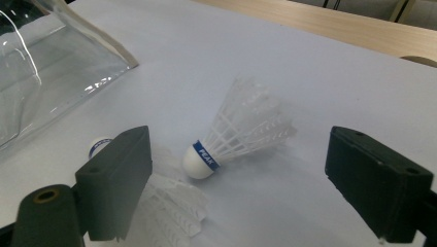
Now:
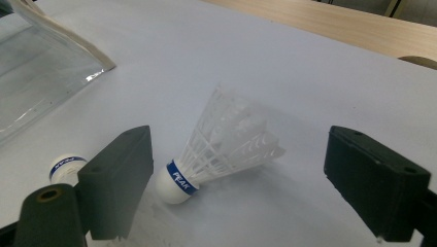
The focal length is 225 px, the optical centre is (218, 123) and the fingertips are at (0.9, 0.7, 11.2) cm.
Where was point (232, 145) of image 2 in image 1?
[251, 125]
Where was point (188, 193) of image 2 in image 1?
[211, 169]
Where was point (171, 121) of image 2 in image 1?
[192, 111]
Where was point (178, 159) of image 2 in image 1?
[203, 138]
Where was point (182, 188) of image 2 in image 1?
[207, 163]
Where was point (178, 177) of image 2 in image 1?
[204, 153]
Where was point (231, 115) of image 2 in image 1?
[251, 99]
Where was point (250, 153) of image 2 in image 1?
[267, 132]
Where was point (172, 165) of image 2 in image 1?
[198, 144]
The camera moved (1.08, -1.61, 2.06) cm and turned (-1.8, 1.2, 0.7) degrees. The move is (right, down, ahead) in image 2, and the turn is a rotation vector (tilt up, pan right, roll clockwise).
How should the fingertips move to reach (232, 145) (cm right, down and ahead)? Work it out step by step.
Match in image 1: (251, 125)
Lens distortion: small
Without the rotation = (251, 125) rotated by (1.8, -1.2, -0.7) degrees = (246, 118)
Shift in y = 118 - 145 = -27 px
Pixels from centre = 118 - 123 = -5 px
Depth = (focal length * move down - pixels from centre * move ahead) / shift = (225 * (-1.61) - (-5) * 2.06) / (-27) = (-362.25 - (-10.3)) / (-27) = -351.95 / (-27) = 13.0 cm
Right of the camera = (x - centre x) * depth / focal length = (232 - 218) * 13.0 / 225 = 0.8 cm
Down from the camera = (y - centre y) * depth / focal length = (145 - 123) * 13.0 / 225 = 1.3 cm
From the fingertips = (right, down, depth) - fingertips = (0.8, 1.3, 13.0) - (0.9, 0.7, 11.2) = (-0.1, 0.6, 1.8) cm
Is that point where the fingertips would close? maybe
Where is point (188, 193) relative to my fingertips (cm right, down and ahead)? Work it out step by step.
Match in image 1: (211, 169)
Lens distortion: small
Without the rotation = (211, 169) rotated by (1.8, -1.2, -0.7) degrees = (207, 162)
Shift in y = 162 - 193 = -31 px
Pixels from centre = 162 - 123 = 39 px
Depth = (focal length * move down - pixels from centre * move ahead) / shift = (225 * (-1.61) - 39 * 2.06) / (-31) = (-362.25 - 80.34) / (-31) = -442.59 / (-31) = 14.3 cm
Right of the camera = (x - centre x) * depth / focal length = (188 - 218) * 14.3 / 225 = -1.9 cm
Down from the camera = (y - centre y) * depth / focal length = (193 - 123) * 14.3 / 225 = 4.4 cm
From the fingertips = (right, down, depth) - fingertips = (-1.9, 4.4, 14.3) - (0.9, 0.7, 11.2) = (-2.8, 3.7, 3.1) cm
Is that point where the fingertips would close? no
